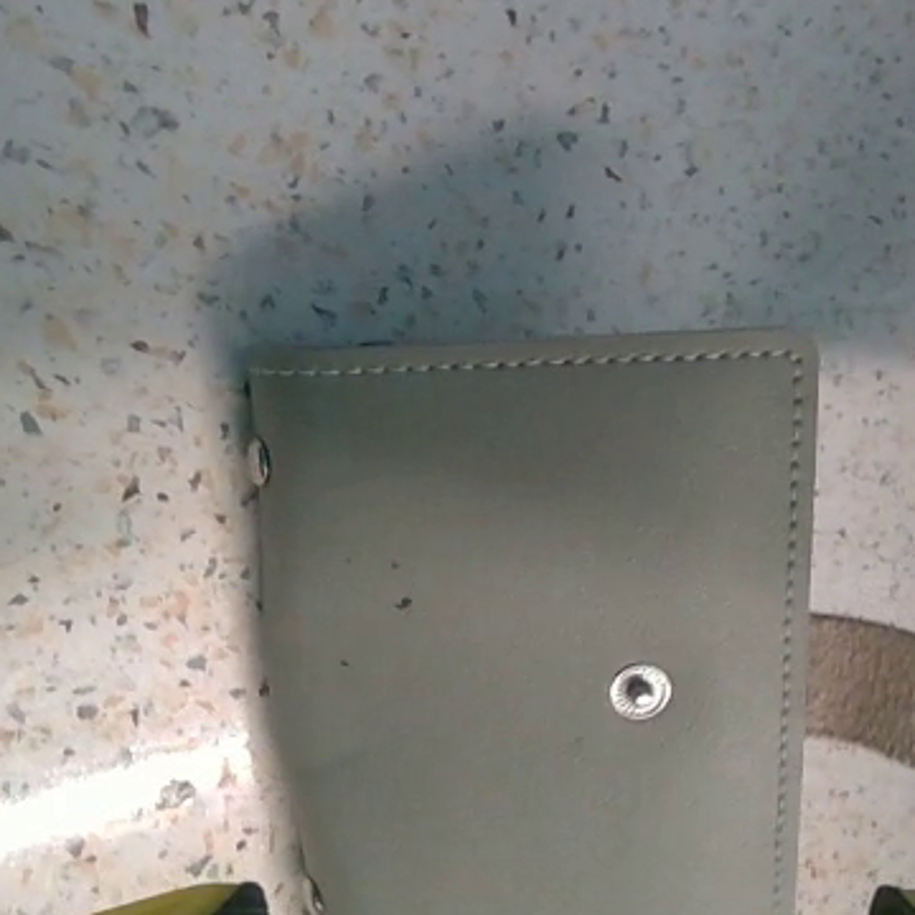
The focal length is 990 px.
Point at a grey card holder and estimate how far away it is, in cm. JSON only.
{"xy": [535, 547], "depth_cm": 14.3}
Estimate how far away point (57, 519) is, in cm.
13.0
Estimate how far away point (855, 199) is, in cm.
22.7
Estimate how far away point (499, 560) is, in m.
0.14
